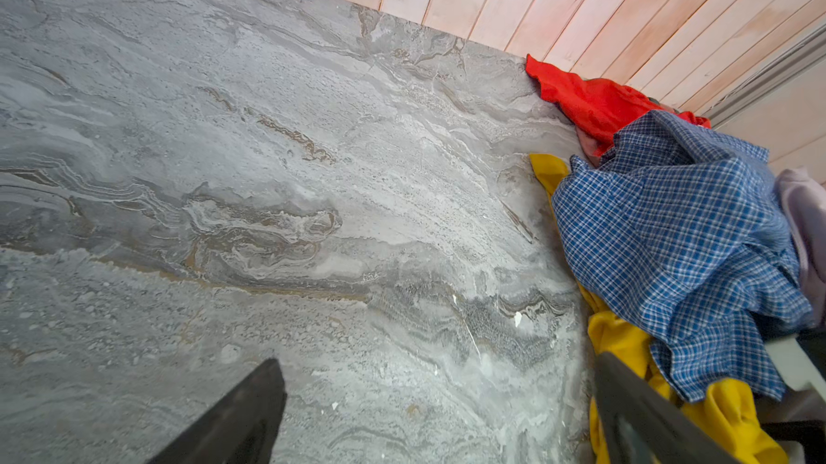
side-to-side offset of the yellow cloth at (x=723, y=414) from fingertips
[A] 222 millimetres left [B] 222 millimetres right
B
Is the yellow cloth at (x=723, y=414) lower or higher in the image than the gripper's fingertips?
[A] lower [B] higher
A
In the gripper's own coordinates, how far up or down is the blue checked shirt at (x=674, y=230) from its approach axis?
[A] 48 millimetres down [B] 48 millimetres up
A
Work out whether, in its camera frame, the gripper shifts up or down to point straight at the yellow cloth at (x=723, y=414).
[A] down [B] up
A
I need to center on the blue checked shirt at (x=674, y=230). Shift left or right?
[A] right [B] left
A
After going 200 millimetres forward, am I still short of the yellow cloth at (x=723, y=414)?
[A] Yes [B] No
B
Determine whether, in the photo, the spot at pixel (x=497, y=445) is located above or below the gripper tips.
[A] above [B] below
B
